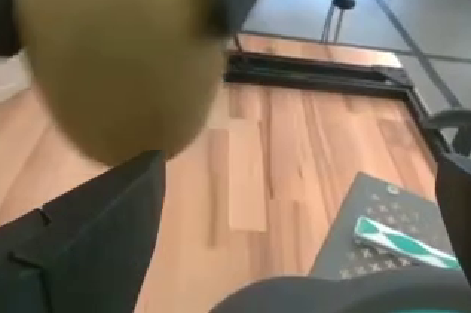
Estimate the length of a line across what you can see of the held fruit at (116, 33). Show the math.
Real span ~ 4.5 cm
Edge pixels: (22, 51), (209, 17)
Span in pixels = sqrt((209 - 22)**2 + (51 - 17)**2) = 190 px
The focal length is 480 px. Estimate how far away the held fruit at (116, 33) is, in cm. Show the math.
Depth = focal length * real span / span in pixels = 480 * 4.5 / 190 = 11.4 cm
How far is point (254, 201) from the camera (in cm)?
55.1
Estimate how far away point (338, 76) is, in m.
0.822
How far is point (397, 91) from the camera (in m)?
0.808
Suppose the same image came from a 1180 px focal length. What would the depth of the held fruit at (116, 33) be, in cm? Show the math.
Depth = focal length * real span / span in pixels = 1180 * 4.5 / 190 = 27.9 cm
